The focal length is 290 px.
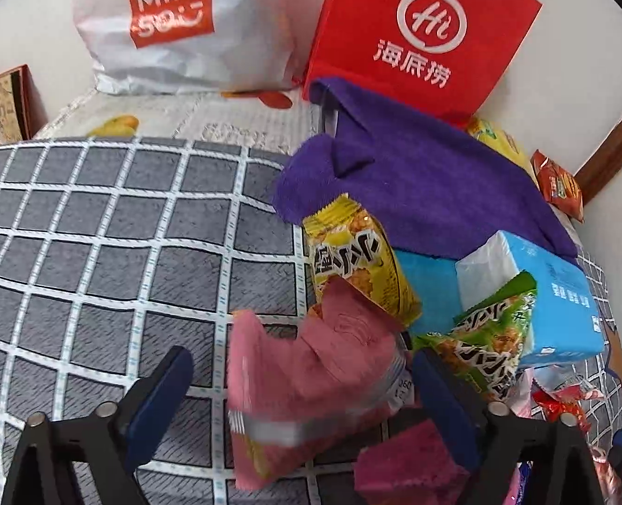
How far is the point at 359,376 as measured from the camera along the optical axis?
0.089 meters

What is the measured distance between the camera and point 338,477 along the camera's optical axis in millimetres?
104

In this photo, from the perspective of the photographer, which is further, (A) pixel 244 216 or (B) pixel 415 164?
(B) pixel 415 164

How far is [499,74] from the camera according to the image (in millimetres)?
250

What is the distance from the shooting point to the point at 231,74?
0.846 feet

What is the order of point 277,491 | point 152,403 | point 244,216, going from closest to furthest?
1. point 152,403
2. point 277,491
3. point 244,216

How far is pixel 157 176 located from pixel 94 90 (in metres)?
0.234

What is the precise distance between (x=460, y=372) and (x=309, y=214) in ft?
0.402

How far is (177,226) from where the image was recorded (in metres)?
0.157

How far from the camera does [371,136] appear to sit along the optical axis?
0.888 feet

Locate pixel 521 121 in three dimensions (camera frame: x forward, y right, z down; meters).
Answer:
(0.400, 0.407, -0.262)

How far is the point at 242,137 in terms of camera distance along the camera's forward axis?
23.0 centimetres

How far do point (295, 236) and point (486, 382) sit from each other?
13.7 cm

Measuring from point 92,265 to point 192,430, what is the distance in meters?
0.106

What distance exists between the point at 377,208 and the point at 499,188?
0.276 m

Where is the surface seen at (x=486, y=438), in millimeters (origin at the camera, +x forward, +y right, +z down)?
(55, 49, 49)

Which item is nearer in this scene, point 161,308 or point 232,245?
point 161,308

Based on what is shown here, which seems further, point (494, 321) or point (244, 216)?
point (244, 216)

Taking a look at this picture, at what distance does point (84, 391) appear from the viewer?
3.65 inches

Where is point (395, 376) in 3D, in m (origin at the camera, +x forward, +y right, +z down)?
(0.096, 0.032, 0.046)

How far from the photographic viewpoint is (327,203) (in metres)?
0.167

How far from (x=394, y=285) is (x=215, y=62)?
27.4cm

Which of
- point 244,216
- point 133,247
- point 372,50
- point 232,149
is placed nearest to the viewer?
point 133,247
